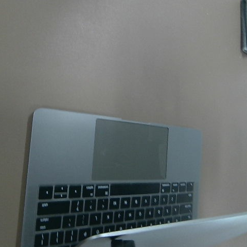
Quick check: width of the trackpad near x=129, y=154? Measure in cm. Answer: 8.6 cm
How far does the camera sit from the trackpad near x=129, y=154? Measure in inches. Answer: 14.1 in
